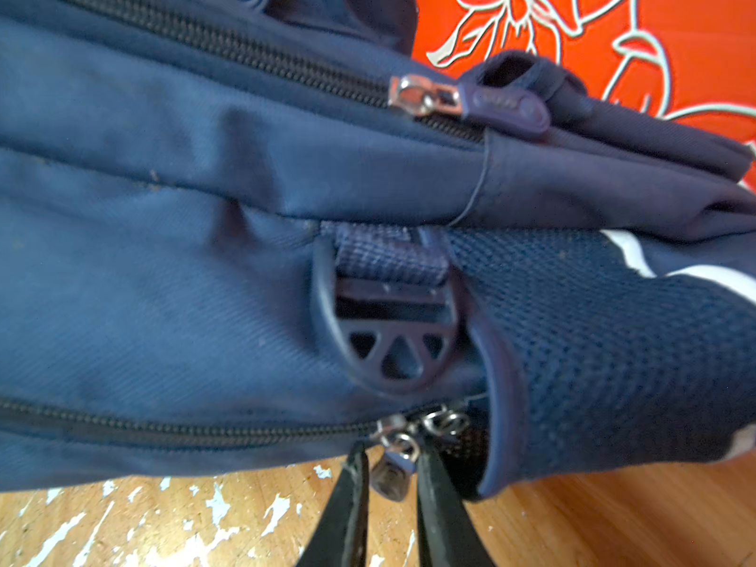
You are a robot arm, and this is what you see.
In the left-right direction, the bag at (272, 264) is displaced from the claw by 2.7 centimeters left.
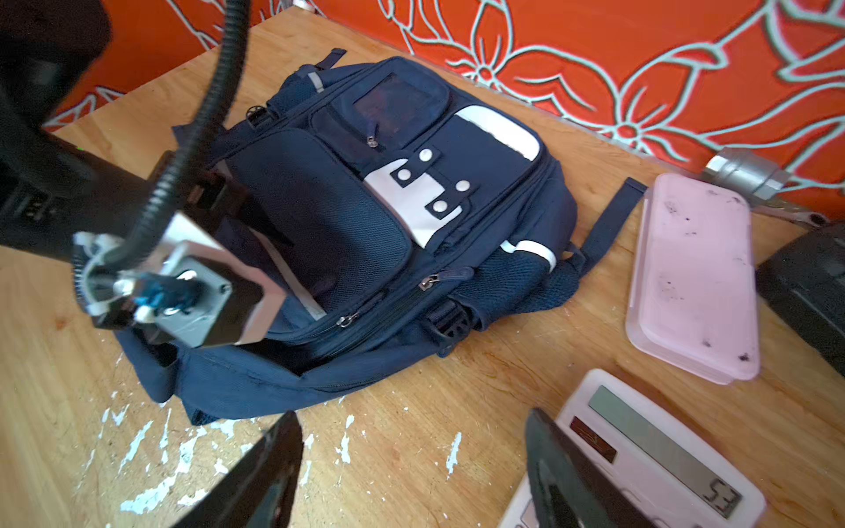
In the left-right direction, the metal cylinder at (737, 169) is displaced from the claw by 36.1 centimeters right.
